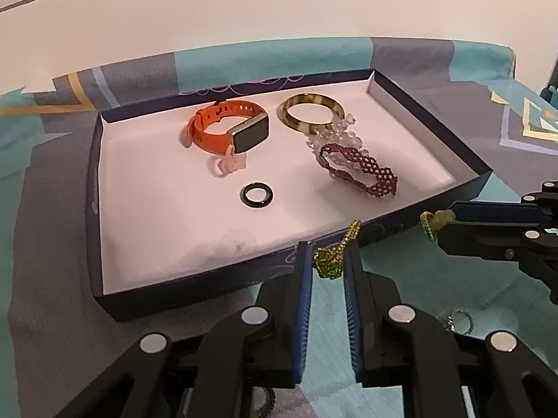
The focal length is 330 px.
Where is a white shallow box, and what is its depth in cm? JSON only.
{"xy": [171, 233], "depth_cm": 20.2}
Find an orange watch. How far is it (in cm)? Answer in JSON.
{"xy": [249, 133], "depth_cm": 26.8}
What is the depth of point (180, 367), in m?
0.064
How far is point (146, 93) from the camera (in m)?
0.316
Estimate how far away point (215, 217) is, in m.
0.219
